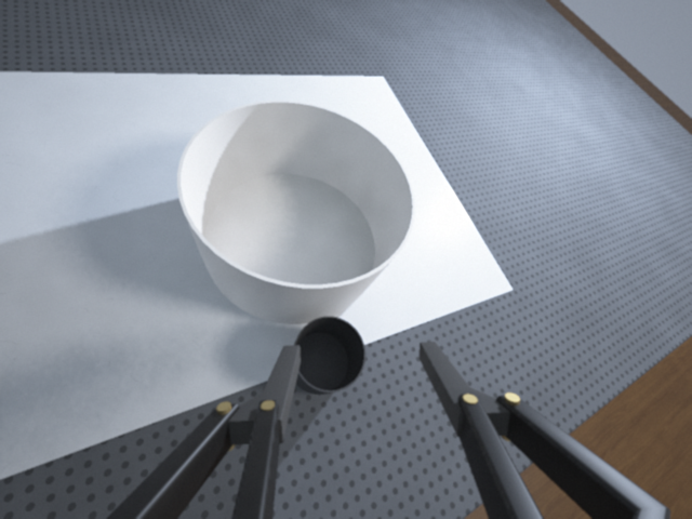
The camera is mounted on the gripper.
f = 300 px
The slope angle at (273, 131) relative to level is 90 degrees.
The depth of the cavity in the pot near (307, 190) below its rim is 8.5 centimeters.
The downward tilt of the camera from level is 59 degrees.
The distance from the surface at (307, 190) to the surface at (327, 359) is 17.5 centimeters.
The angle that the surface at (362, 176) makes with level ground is 89 degrees.
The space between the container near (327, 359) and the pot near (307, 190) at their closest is 0.7 centimeters.
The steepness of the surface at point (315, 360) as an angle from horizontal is 0 degrees.
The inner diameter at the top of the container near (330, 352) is 4.9 centimeters.
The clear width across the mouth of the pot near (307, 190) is 16.5 centimeters.
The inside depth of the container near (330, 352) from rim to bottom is 4.4 centimeters.
